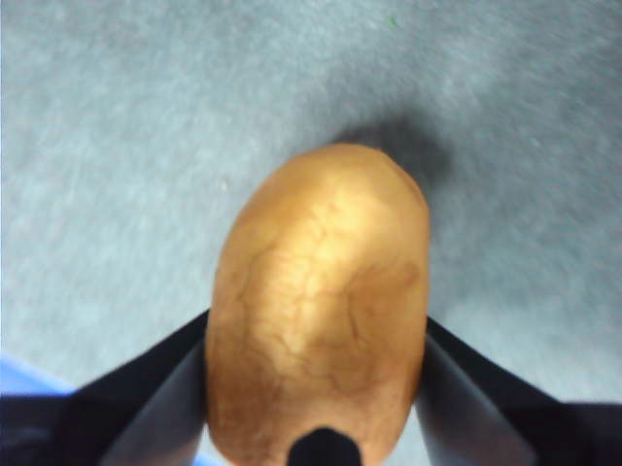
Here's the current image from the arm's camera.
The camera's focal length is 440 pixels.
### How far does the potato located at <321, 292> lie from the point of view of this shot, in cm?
8.3 centimeters

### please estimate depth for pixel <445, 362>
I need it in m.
0.099 meters

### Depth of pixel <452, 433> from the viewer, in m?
0.097 meters

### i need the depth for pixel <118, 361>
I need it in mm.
172 millimeters

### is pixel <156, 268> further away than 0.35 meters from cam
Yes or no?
no

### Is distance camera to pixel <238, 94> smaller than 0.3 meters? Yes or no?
yes

